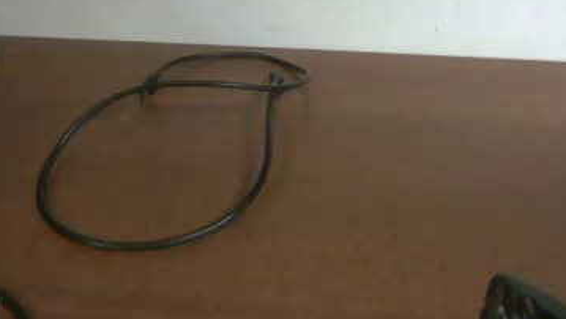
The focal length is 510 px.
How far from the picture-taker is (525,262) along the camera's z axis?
0.346 m

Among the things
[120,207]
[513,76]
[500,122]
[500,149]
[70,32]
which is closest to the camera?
[120,207]

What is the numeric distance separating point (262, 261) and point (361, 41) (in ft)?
1.182

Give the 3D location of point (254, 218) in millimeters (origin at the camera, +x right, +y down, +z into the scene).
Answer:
(-21, 41, 368)

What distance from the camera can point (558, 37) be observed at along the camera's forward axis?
1.957 ft

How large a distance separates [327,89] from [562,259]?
0.268 metres

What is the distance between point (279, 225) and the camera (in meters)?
0.365

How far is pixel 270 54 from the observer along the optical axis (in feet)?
1.966

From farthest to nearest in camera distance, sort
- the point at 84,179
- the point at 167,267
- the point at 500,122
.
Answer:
the point at 500,122, the point at 84,179, the point at 167,267

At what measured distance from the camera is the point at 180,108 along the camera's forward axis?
49.1 centimetres

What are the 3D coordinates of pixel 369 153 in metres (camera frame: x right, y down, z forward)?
(0.072, -0.005, 0.440)

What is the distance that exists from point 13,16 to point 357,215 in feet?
1.665

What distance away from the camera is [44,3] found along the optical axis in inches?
23.65

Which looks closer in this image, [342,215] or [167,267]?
[167,267]

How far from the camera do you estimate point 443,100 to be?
0.525 meters

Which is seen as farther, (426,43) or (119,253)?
(426,43)

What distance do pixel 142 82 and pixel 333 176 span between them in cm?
24.3

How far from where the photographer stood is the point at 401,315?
30.8 centimetres

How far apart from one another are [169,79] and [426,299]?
13.73 inches

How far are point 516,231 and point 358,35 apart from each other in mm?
315

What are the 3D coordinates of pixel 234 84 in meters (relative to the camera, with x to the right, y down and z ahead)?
(-0.052, -0.079, 0.532)

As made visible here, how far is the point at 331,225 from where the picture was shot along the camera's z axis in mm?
366

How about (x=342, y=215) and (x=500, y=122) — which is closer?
(x=342, y=215)
